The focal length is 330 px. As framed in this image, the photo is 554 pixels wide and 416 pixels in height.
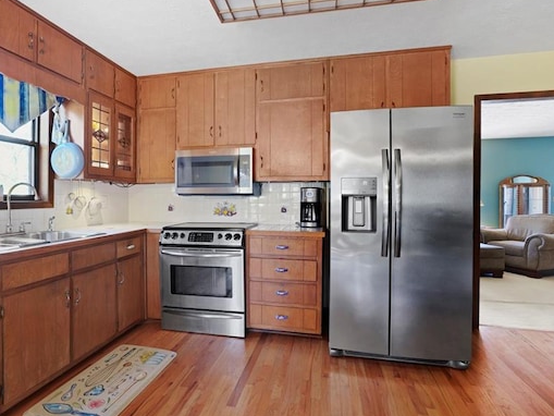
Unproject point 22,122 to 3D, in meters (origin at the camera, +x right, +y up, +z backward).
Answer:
(-1.78, 0.60, -2.15)

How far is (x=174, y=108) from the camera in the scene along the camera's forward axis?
3291mm

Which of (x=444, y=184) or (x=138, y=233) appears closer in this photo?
(x=444, y=184)

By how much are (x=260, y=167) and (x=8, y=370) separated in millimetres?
2310

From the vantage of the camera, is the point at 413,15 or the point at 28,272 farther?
the point at 413,15

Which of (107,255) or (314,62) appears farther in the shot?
(314,62)

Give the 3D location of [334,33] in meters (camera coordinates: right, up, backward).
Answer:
(0.43, 1.34, -2.52)

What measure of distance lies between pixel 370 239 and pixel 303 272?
642 mm

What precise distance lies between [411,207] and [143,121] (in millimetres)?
2702

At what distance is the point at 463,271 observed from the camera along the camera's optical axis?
236 cm

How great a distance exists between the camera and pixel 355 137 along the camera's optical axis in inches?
96.3

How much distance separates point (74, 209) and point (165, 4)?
1929 mm

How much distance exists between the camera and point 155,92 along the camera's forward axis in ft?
10.9

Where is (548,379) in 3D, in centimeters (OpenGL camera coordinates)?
(176, -112, -232)

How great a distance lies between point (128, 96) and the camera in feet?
10.5

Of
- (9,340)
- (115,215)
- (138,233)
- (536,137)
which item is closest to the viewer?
(9,340)

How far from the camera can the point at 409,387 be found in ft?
7.14

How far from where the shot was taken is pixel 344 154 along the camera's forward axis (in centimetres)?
247

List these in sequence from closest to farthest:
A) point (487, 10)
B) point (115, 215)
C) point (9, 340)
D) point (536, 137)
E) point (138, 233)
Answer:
point (9, 340) → point (487, 10) → point (138, 233) → point (115, 215) → point (536, 137)

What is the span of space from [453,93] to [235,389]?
3052mm

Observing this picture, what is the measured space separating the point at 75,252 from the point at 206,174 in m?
1.38

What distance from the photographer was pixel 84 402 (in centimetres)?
184

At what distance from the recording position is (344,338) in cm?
251
